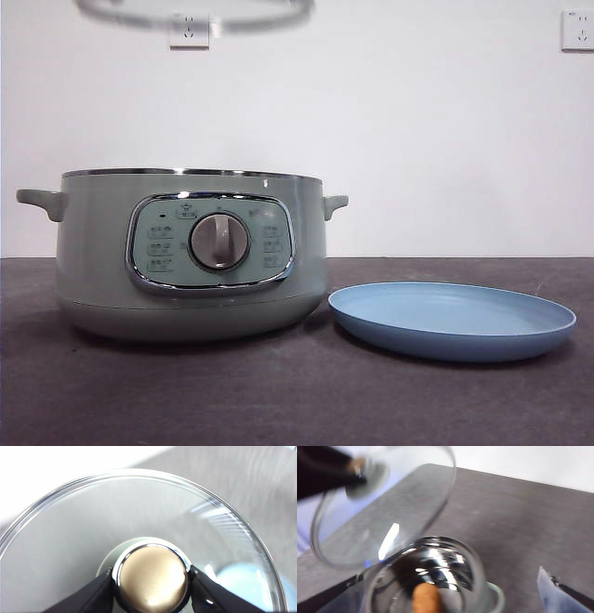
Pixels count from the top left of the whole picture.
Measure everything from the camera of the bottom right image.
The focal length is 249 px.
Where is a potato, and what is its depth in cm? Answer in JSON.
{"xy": [426, 606], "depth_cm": 45.9}
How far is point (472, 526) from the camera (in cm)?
74.1
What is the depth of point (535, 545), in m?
0.64
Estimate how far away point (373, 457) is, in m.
0.33
